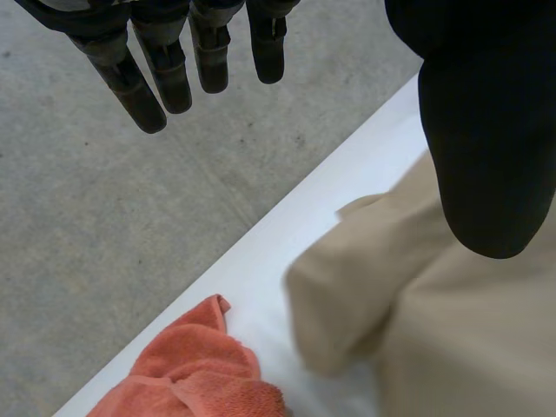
<question>how far is the spot at pixel (252, 400) from the spot at pixel (239, 333) in real life
Give it in metres. Answer in a sentence.</question>
<answer>I get 0.171 meters.</answer>
<question>The spot at pixel (252, 400) and the spot at pixel (97, 168): how much farther off is the second one in metres? Tell me briefly.</question>
<answer>by 0.336 meters</answer>
<question>Guess how far the spot at pixel (172, 154) is from the lens. Give it in metres. Tell me briefly.</question>
<answer>Somewhere near 0.649 meters.</answer>
<question>Tell me how much more distant the spot at pixel (334, 164) is than the spot at pixel (346, 179). Give it in metres. Answer in a sentence.</question>
<answer>The spot at pixel (334, 164) is 0.110 meters farther back.</answer>
<question>Distance of the spot at pixel (232, 181) from the lens in metres? Tell me briefly.</question>
<answer>0.709 meters, roughly.</answer>
<question>Find the depth of the spot at pixel (239, 333). Give it in metres. Tell me briefly.</question>
<answer>0.424 meters from the camera.</answer>
